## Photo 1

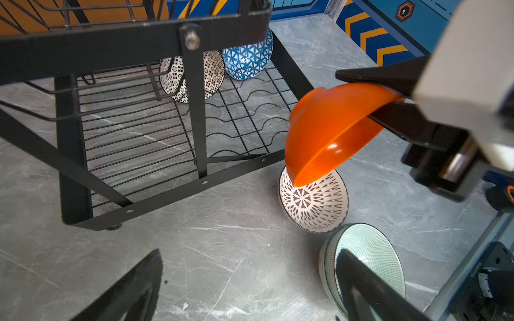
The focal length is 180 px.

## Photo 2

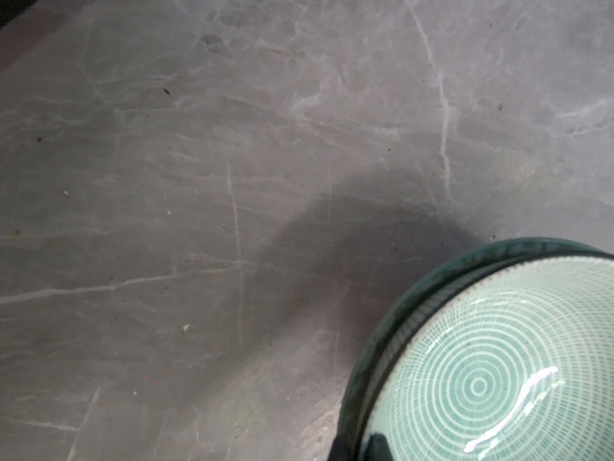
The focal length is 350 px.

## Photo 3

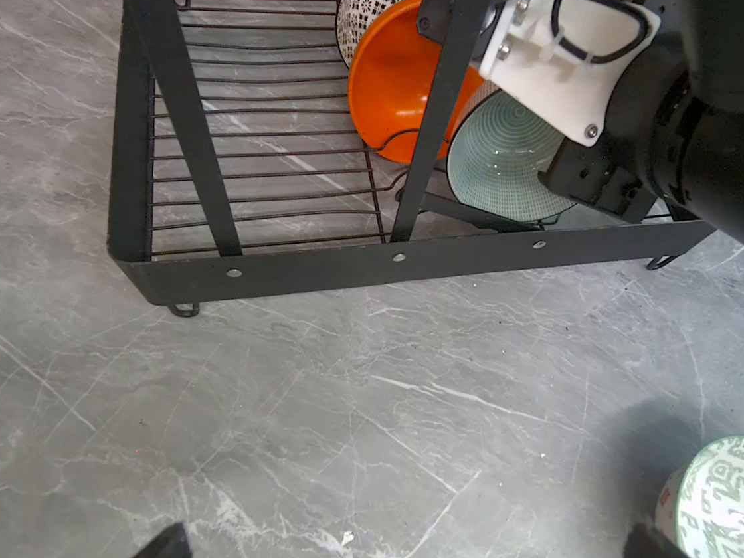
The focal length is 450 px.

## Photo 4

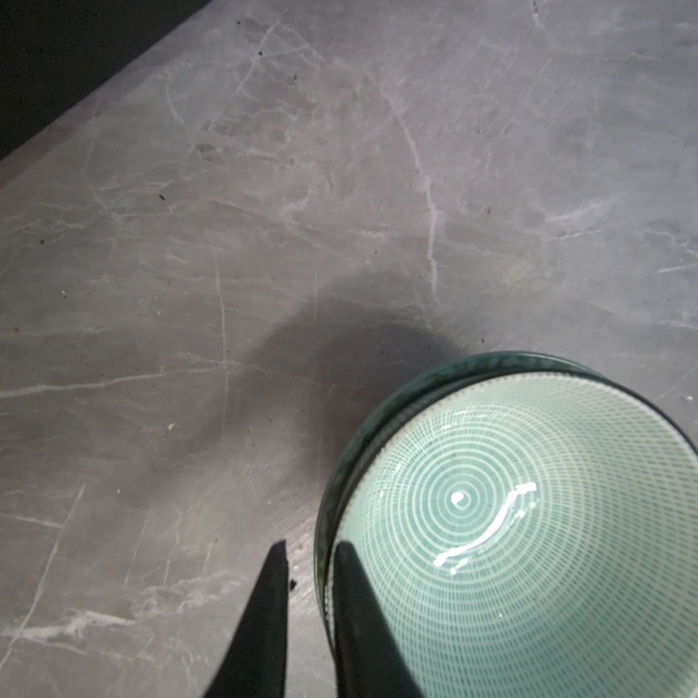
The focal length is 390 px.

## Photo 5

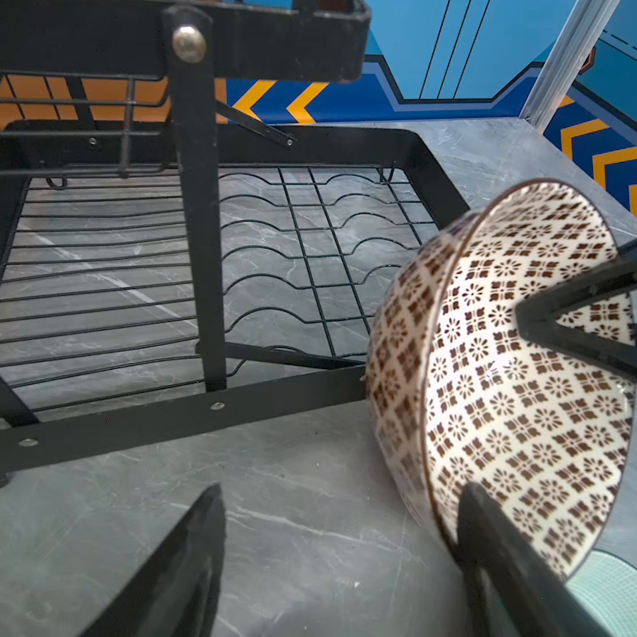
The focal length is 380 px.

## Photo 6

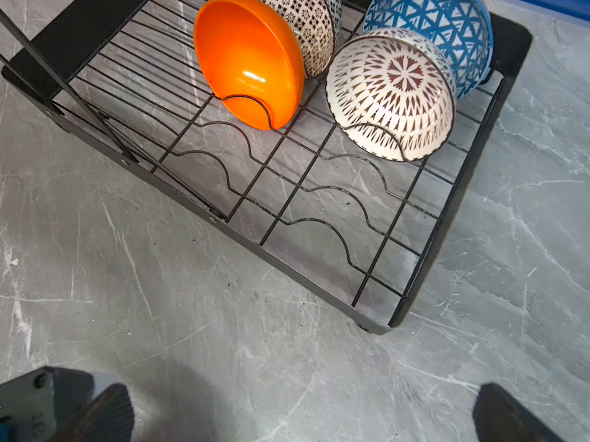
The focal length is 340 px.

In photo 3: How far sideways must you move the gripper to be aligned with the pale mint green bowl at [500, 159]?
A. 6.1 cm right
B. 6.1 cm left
A
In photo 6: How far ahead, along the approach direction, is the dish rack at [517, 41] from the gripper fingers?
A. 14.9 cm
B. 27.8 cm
B
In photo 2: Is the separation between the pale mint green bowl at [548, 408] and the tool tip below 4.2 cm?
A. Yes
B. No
B
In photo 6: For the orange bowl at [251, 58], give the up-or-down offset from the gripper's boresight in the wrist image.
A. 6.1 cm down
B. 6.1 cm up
B
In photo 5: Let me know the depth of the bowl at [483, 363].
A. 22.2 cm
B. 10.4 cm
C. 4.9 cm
A
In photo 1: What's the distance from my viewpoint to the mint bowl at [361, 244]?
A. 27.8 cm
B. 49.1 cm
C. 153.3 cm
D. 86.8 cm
A
